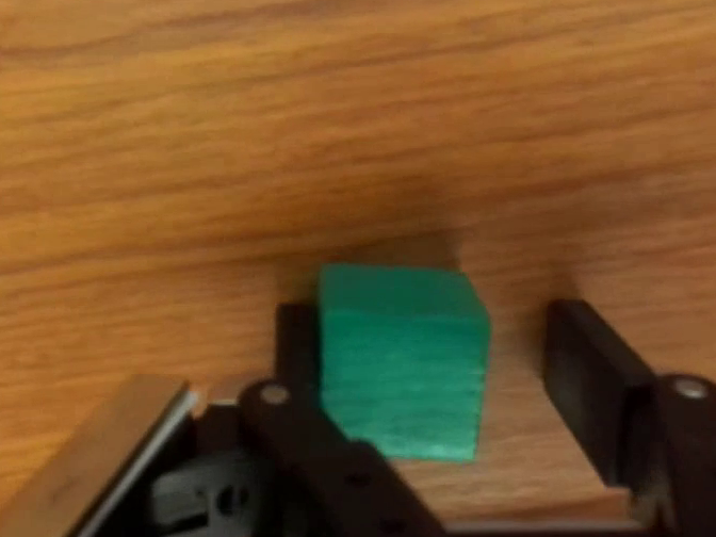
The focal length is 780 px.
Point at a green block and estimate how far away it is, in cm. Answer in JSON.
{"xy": [401, 314], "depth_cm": 14.2}
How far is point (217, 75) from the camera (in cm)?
15.2
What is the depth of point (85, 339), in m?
0.170
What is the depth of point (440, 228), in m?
0.160
